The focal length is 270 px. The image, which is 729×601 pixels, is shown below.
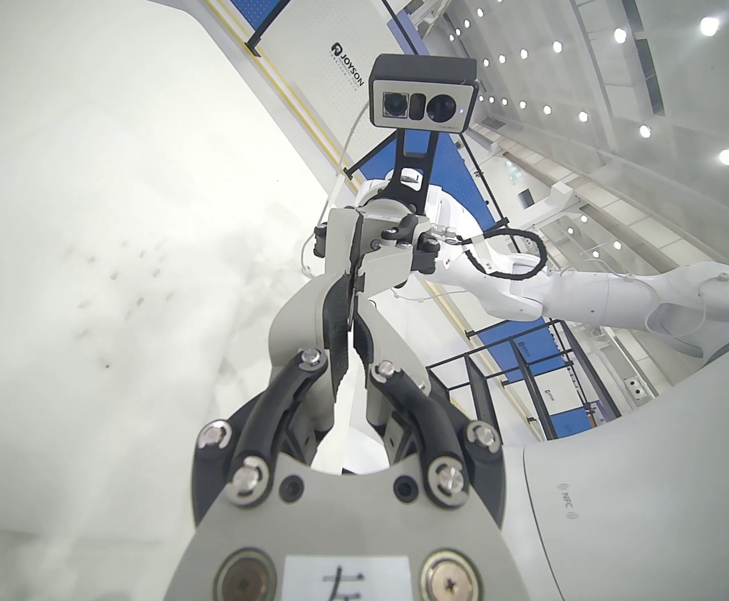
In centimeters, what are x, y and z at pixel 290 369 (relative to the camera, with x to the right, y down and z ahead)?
(-2.0, 2.1, 8.4)

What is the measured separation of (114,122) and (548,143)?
8.073 metres

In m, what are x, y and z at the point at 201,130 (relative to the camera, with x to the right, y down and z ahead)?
(-0.197, -0.220, 0.339)

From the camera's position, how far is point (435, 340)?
311.3 cm

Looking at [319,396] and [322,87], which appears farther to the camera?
[322,87]

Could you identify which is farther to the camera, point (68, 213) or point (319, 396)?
point (68, 213)

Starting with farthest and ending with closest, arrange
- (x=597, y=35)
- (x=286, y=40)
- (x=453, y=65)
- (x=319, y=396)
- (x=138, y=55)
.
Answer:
(x=597, y=35)
(x=286, y=40)
(x=138, y=55)
(x=453, y=65)
(x=319, y=396)

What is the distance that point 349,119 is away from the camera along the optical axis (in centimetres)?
256.5

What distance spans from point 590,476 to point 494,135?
8090mm

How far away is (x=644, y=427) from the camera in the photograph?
0.299 metres

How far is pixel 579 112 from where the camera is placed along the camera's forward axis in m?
4.739

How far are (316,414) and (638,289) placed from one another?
519 mm

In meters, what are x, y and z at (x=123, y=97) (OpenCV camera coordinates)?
(-0.238, -0.209, 0.257)

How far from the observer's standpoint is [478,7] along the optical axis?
5.183 m

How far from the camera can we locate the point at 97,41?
25.3cm

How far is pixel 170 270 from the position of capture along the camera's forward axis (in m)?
0.232

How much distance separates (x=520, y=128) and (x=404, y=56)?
27.380 ft

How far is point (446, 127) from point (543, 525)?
43.1cm

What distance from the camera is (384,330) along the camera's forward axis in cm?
10.9

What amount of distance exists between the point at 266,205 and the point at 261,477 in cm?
39.5

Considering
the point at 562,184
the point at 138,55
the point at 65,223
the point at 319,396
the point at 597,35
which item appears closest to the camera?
the point at 319,396

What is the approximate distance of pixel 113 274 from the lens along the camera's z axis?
0.635 feet

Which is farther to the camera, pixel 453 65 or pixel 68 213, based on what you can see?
pixel 68 213
